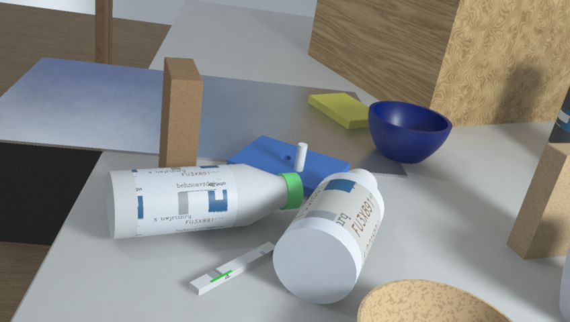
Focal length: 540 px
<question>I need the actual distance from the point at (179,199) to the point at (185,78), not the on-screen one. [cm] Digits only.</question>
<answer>9.5</answer>
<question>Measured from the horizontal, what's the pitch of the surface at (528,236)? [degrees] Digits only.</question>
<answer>90</answer>
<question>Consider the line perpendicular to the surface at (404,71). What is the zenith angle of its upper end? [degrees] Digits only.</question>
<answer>90</answer>
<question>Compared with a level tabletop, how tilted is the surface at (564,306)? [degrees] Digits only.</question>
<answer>74</answer>
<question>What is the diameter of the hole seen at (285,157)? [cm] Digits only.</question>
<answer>1.2</answer>
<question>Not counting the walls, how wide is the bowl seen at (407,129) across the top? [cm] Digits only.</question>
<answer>8.2</answer>
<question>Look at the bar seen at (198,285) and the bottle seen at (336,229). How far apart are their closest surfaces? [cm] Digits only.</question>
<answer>1.5</answer>
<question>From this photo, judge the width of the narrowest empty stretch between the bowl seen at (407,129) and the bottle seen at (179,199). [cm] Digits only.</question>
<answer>15.0</answer>
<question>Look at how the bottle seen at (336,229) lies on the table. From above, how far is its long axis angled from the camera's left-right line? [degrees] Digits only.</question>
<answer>70</answer>
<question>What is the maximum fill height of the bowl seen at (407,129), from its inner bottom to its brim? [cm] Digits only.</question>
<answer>4.2</answer>
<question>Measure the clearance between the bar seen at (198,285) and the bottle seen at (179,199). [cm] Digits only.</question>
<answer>2.0</answer>
